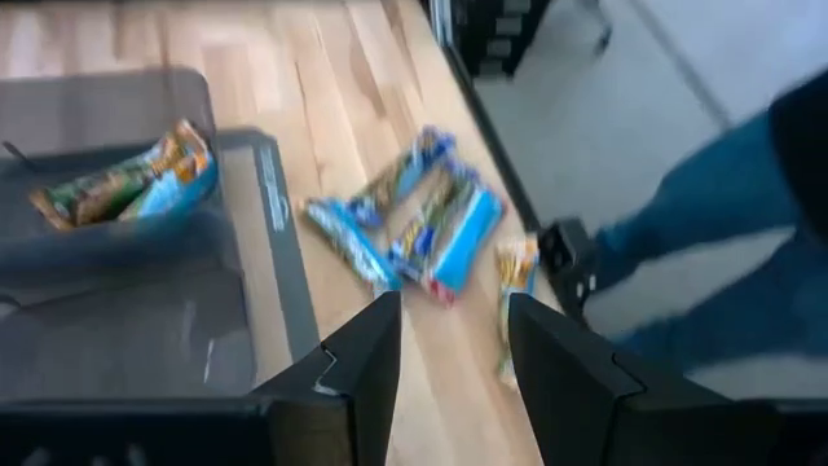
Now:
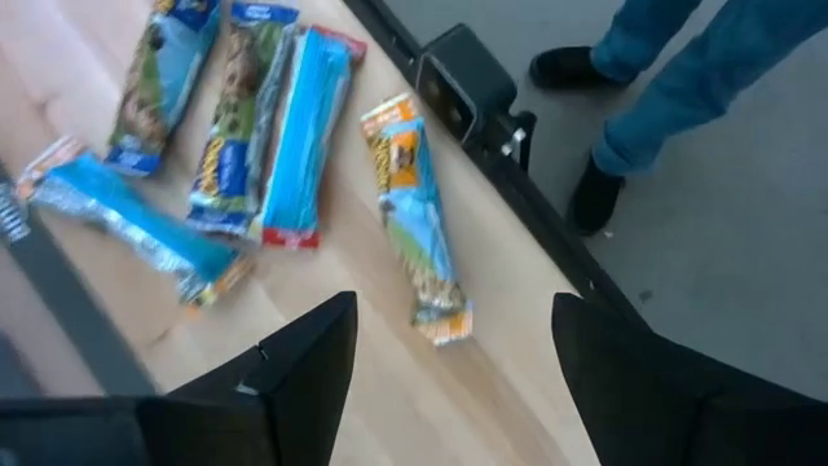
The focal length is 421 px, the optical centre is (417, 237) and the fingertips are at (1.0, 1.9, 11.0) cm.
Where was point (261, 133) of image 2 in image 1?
[441, 228]
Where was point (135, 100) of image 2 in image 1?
[383, 185]
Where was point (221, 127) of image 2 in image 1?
[425, 217]
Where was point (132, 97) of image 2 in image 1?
[381, 183]
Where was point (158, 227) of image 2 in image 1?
[374, 254]
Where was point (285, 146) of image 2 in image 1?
[455, 241]
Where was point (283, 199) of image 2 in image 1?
[449, 268]
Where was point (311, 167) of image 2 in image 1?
[468, 257]
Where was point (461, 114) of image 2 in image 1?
[562, 261]
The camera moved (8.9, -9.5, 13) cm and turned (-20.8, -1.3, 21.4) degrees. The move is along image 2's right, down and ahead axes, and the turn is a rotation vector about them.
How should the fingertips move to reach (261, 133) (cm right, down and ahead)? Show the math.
In image 1: (441, 228)
Lens distortion: small
With the camera's turn undone = (441, 228) rotated by (20.8, 1.3, -21.4) degrees = (417, 59)
Disparity in x = 417 − 261 = 156 px
Pixels from centre = 417 − 417 = 0 px
Depth = (focal length × move right − pixels from centre × move ahead) / disparity = (421 × 8.9 − 0 × 13) / 156 = (3746.9 − 0) / 156 = 3746.9 / 156 = 24.0 cm
Right of the camera = (x − centre x) × depth / focal length = (261 − 417) × 24.0 / 421 = -8.9 cm
Down from the camera = (y − centre y) × depth / focal length = (133 − 237) × 24.0 / 421 = -5.9 cm
Offset = (right, down, depth) − fingertips = (-8.9, -5.9, 24.0) − (1.0, 1.9, 11.0) = (-9.9, -7.8, 13.0) cm
Is that point where the fingertips would close? no
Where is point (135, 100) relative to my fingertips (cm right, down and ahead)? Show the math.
In image 1: (383, 185)
Lens distortion: small
With the camera's turn undone = (383, 185) rotated by (20.8, 1.3, -21.4) degrees = (340, 36)
Disparity in x = 340 − 135 = 205 px
Pixels from centre = 340 − 417 = -77 px
Depth = (focal length × move right − pixels from centre × move ahead) / disparity = (421 × 8.9 − (-77) × 13) / 205 = (3746.9 − (-1001)) / 205 = 4747.9 / 205 = 23.2 cm
Right of the camera ≈ -15.8 cm
Down from the camera ≈ -7.6 cm
Offset = (right, down, depth) − fingertips = (-15.8, -7.6, 23.2) − (1.0, 1.9, 11.0) = (-16.8, -9.5, 12.2) cm
Is that point where the fingertips would close? no
